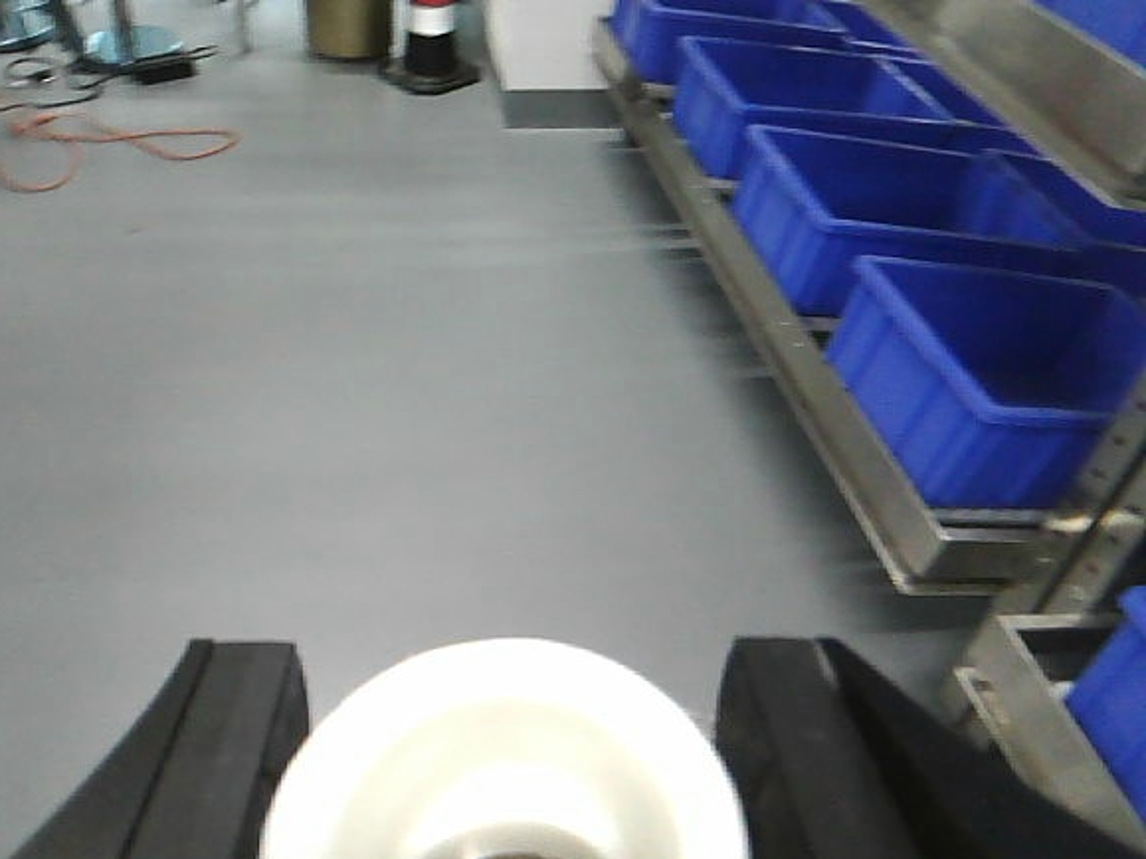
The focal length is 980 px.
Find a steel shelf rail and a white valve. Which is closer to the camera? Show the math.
Steel shelf rail: at (937, 553), depth: about 123.1 cm
White valve: at (505, 792), depth: about 11.8 cm
Depths: 11.8 < 123.1
Answer: white valve
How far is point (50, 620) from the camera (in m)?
1.454
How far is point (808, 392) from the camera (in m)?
1.499
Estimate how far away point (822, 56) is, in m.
2.103
